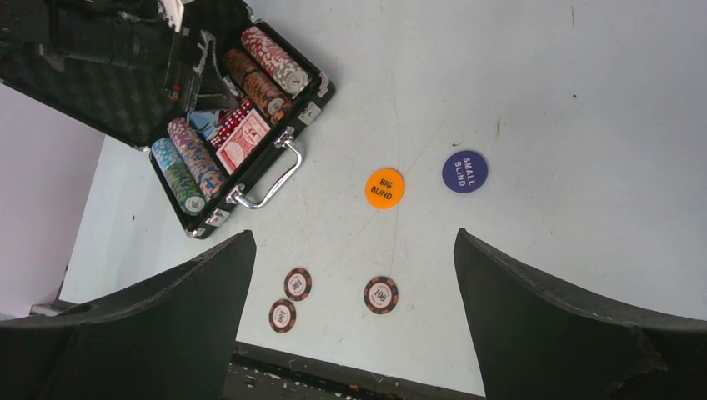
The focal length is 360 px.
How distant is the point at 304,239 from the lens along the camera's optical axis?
460mm

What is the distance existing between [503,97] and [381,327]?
281mm

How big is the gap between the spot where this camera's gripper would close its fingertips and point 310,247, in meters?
0.310

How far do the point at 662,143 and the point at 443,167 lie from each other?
0.194 metres

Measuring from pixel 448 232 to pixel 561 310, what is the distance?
31.1 cm

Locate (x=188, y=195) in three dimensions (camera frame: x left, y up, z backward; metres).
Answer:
(0.247, 0.007, -0.524)

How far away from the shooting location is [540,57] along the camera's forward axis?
381 mm

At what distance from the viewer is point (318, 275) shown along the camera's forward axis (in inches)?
17.21

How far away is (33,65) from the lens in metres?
0.476

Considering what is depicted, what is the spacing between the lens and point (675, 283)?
0.286m

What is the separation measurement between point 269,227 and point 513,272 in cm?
42.4

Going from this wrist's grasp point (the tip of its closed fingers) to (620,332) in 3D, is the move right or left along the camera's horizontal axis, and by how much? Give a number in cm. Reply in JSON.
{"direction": "right", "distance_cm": 4.4}

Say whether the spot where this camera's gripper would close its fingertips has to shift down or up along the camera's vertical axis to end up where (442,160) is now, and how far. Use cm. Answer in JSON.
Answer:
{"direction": "up", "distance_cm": 6.1}

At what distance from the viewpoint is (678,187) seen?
30.1 cm

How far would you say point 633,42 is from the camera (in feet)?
1.128

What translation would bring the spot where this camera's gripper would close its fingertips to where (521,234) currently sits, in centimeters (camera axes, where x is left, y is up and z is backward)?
(-16.1, -1.7, -19.7)

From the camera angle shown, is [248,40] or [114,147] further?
[114,147]

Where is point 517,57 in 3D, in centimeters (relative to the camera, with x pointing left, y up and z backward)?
(-17.7, 15.8, -39.3)

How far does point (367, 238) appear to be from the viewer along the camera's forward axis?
1.378 feet

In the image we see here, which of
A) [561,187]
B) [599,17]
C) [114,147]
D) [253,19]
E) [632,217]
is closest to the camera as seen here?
[632,217]

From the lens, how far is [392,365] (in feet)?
1.218

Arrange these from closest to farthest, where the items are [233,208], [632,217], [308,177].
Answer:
[632,217], [308,177], [233,208]

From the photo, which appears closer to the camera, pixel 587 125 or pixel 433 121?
pixel 587 125

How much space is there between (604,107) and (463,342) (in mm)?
263

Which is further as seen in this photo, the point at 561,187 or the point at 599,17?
the point at 599,17

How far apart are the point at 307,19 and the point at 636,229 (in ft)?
1.679

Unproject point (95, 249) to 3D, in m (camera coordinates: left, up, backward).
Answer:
(0.491, -0.093, -0.670)
